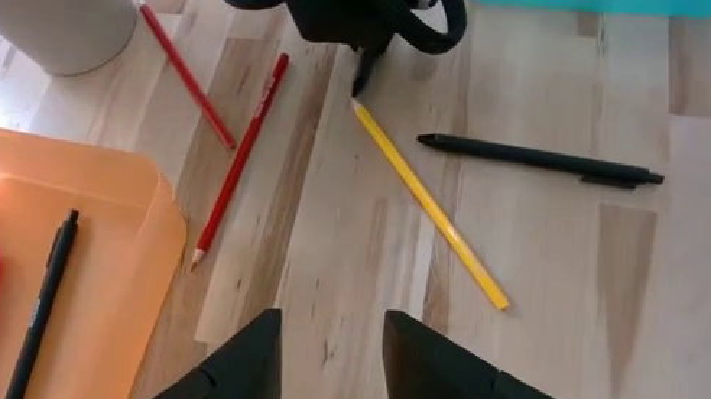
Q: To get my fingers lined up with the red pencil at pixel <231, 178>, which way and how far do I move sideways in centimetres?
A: left 5.6 cm
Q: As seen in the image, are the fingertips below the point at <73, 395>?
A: no
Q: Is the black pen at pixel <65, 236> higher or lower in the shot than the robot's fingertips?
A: higher
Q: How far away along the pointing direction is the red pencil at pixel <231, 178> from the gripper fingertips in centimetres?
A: about 22.0 cm
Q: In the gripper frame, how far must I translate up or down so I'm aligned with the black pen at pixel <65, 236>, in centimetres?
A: down 4.2 cm
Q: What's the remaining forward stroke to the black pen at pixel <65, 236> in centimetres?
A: about 20.4 cm
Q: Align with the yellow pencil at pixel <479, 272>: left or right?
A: right
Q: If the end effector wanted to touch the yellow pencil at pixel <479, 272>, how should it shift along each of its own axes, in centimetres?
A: right 9.6 cm, then down 5.0 cm, then forward 16.0 cm
